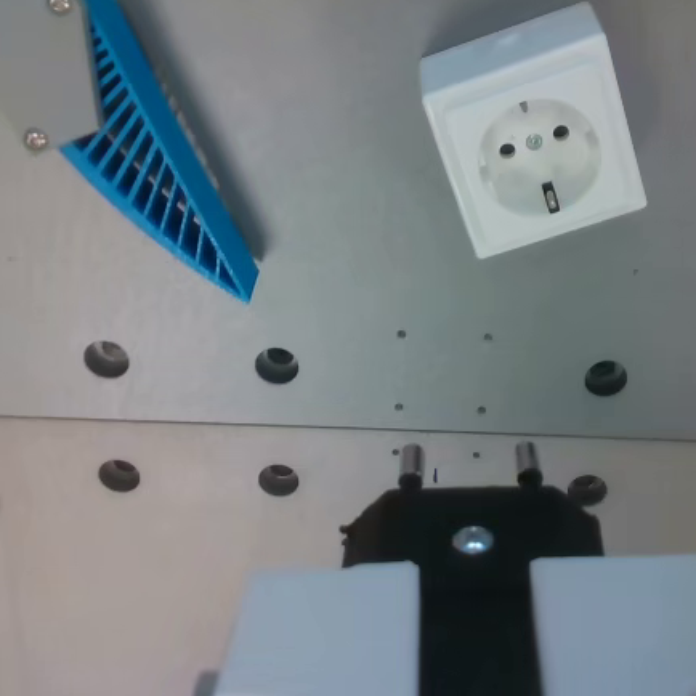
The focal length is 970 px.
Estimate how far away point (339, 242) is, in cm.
38.4
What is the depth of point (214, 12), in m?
0.341
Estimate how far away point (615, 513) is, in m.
0.452
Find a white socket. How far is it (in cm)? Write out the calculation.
Pixel: (523, 101)
Opposite edges: (501, 32), (567, 230)
Apparent size = √((567 - 501)² + (230 - 32)²) = 209 px
Actual size ≈ 7.3 cm
Depth = focal length × actual size / apparent size = 970 × 7.3 / 209 = 33.9 cm
